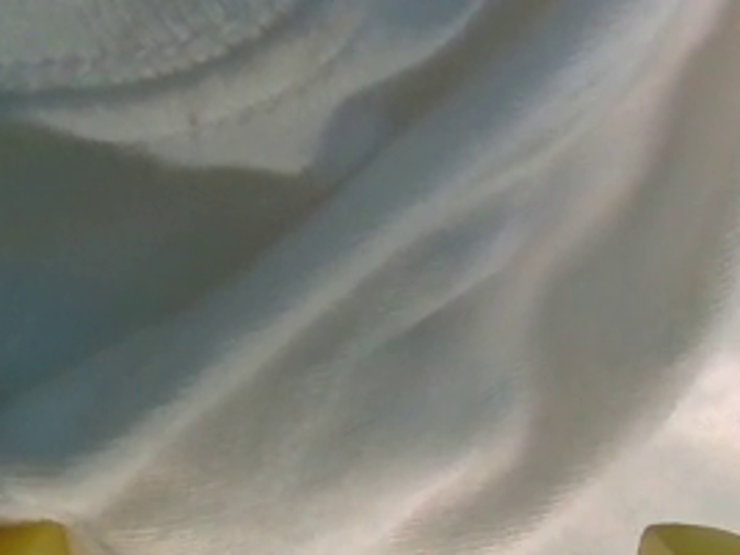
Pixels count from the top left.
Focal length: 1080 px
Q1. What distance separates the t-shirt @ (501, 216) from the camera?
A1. 0.108 m.

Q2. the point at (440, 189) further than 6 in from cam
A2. No.

